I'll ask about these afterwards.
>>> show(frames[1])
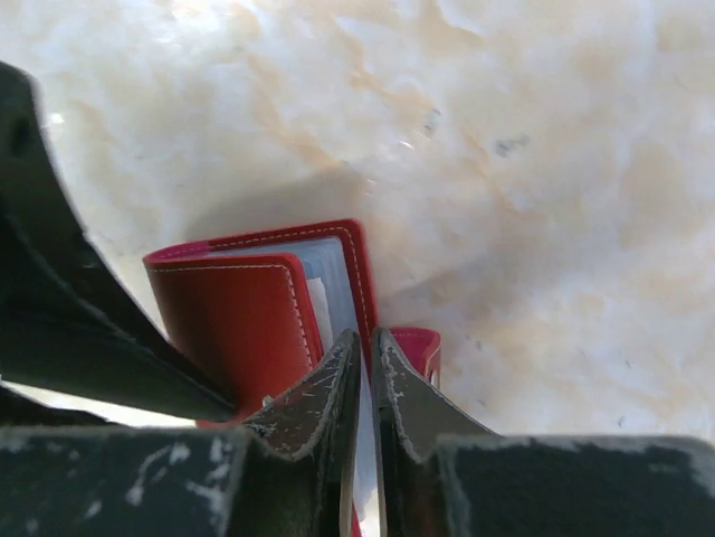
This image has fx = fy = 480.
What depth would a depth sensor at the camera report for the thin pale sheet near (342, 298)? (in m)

The thin pale sheet near (342, 298) sits about 0.161 m away.

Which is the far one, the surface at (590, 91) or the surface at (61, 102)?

That would be the surface at (61, 102).

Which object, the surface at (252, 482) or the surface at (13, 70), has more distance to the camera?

That's the surface at (13, 70).

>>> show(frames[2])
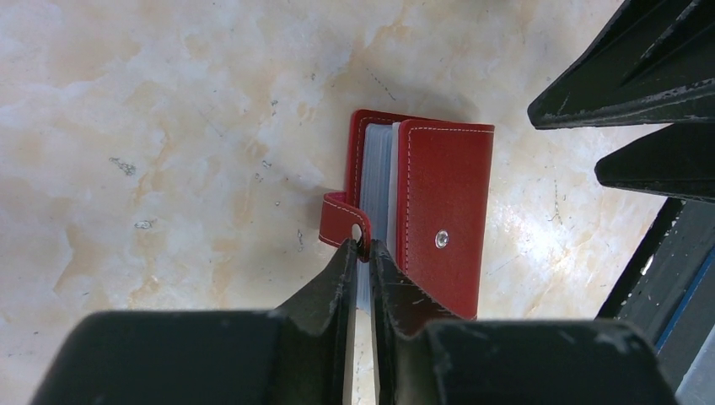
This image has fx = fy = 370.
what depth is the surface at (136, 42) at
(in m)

Close to 0.144 m.

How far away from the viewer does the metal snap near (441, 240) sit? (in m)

The metal snap near (441, 240) sits about 0.167 m away.

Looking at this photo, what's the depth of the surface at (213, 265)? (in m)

Its depth is about 0.169 m.

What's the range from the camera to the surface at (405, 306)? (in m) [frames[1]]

It's roughly 0.170 m from the lens.

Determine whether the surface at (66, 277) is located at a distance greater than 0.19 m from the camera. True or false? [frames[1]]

false

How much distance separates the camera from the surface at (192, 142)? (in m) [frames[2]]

Its depth is about 0.157 m.

